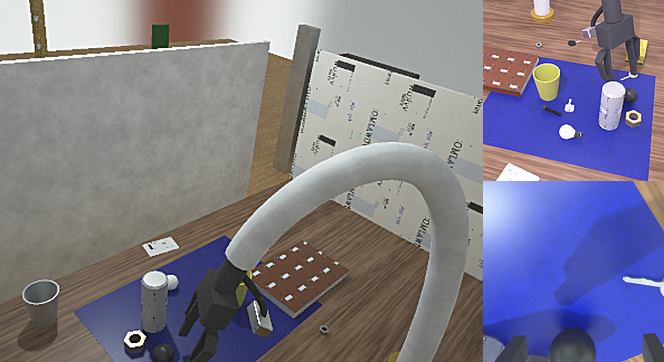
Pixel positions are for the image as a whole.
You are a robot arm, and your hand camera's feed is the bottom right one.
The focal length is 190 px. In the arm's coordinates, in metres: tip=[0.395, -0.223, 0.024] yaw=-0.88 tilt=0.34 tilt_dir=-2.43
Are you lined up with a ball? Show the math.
Ball: at (572, 347)
Where the gripper would land: (586, 305)
Offset right in the image ≈ -0.011 m
Offset up in the image ≈ -0.018 m
Image right, in the arm's axes = (cos(yaw), sin(yaw)) = (cos(-0.88), sin(-0.88)) = (0.637, -0.771)
Image up, in the arm's axes = (-sin(yaw), cos(yaw)) = (0.771, 0.637)
Move = offset right * image right + offset up * image up = -0.011 * (0.637, -0.771) + (-0.018) * (0.771, 0.637) = (-0.021, -0.003) m
New position = tip + move = (0.395, -0.223) + (-0.021, -0.003) = (0.374, -0.226) m
Distance to move = sqrt((-0.021)^2 + (-0.003)^2) = 0.021 m
Lined up (within 0.02 m)? 0.021 >= 0.02, so no
